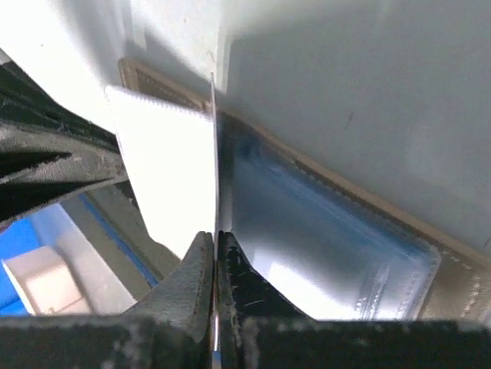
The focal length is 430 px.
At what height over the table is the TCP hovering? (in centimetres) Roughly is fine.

2 cm

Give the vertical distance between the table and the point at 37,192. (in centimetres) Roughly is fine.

5 cm

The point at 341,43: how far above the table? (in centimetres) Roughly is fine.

0 cm

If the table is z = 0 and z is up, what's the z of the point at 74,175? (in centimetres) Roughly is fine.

4 cm

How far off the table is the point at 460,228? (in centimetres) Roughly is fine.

0 cm

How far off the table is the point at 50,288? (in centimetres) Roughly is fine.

3 cm

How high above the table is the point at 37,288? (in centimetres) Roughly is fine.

4 cm

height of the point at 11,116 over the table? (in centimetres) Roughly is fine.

5 cm

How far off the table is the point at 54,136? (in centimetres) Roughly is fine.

4 cm

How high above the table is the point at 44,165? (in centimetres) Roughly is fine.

5 cm

